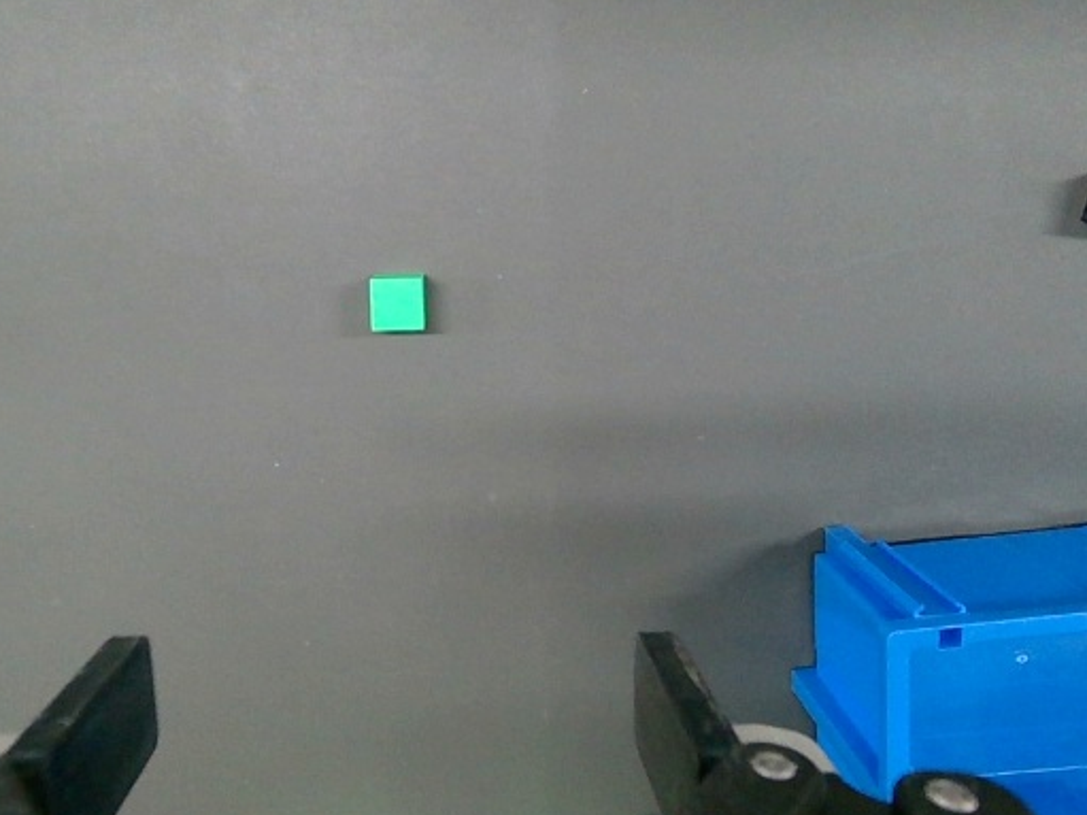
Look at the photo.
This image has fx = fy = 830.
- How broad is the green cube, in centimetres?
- About 4.0 centimetres, judging by the image.
